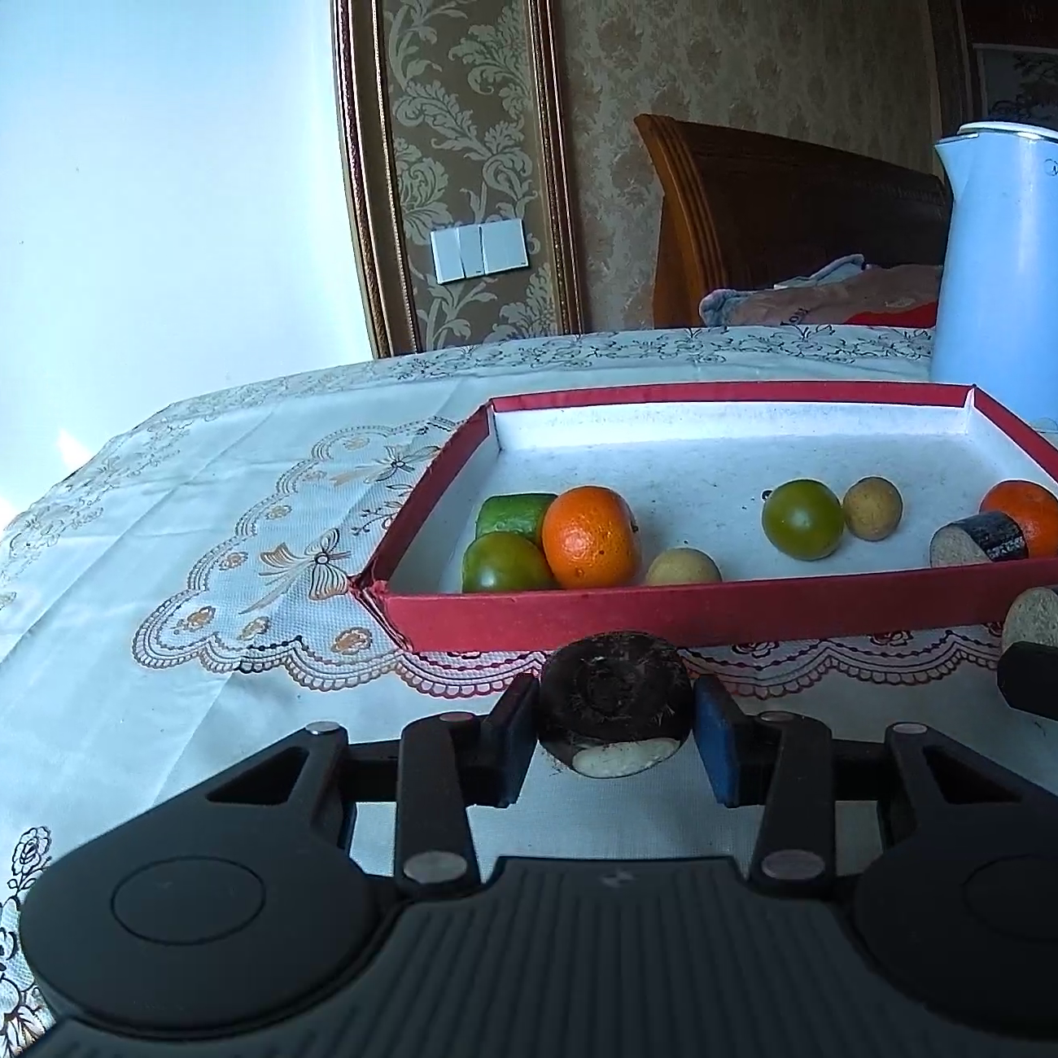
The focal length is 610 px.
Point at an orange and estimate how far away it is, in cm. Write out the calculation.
Pixel: (588, 531)
Opposite edges: (542, 543), (637, 531)
Span in pixels = √((637 - 542)² + (543 - 531)²) = 96 px
Real span ≈ 3.5 cm
Depth = focal length × real span / span in pixels = 610 × 3.5 / 96 = 22.2 cm
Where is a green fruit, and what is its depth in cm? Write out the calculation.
Pixel: (801, 512)
Opposite edges: (803, 479), (803, 560)
Span in pixels = 560 - 479 = 81 px
Real span ≈ 3.3 cm
Depth = focal length × real span / span in pixels = 610 × 3.3 / 81 = 24.9 cm
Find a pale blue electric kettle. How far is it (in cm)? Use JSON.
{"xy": [1022, 328], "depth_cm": 35.1}
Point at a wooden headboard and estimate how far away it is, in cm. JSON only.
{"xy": [755, 211], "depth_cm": 124.5}
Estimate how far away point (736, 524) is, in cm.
28.1
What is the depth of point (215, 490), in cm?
37.8
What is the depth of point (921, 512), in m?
0.276
